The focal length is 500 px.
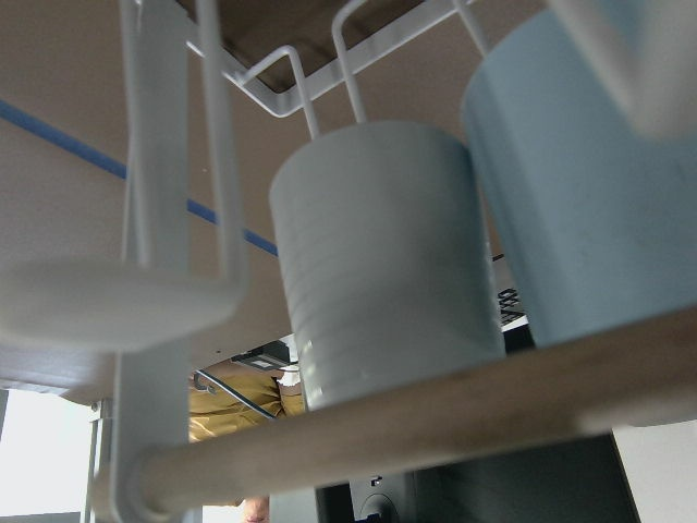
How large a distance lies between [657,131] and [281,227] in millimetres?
96

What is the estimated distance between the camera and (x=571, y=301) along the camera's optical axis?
0.365 feet

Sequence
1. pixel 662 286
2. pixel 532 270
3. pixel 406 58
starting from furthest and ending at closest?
1. pixel 406 58
2. pixel 532 270
3. pixel 662 286

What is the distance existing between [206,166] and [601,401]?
0.805 feet

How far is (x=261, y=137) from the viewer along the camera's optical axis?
26.0 cm

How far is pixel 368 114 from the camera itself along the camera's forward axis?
0.842 ft

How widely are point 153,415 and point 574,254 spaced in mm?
101

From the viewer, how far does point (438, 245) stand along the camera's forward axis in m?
0.129

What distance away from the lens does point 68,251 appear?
32.9cm

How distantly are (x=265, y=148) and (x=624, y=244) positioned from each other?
0.659 ft

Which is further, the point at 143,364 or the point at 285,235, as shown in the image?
the point at 285,235

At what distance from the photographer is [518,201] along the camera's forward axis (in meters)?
0.124

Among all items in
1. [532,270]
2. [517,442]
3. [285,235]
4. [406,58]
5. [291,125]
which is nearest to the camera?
[517,442]

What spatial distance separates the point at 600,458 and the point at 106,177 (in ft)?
1.390

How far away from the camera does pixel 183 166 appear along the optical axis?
0.157 meters

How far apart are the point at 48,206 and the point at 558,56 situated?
0.277m

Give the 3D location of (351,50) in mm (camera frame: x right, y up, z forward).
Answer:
(1, 91, 218)

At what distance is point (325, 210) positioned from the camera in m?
0.135

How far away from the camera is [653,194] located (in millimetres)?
102

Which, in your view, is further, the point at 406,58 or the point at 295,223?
the point at 406,58

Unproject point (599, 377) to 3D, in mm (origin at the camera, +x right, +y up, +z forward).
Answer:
(33, -15, 66)

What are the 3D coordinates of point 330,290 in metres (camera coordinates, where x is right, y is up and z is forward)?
(-0.005, -0.008, 0.129)
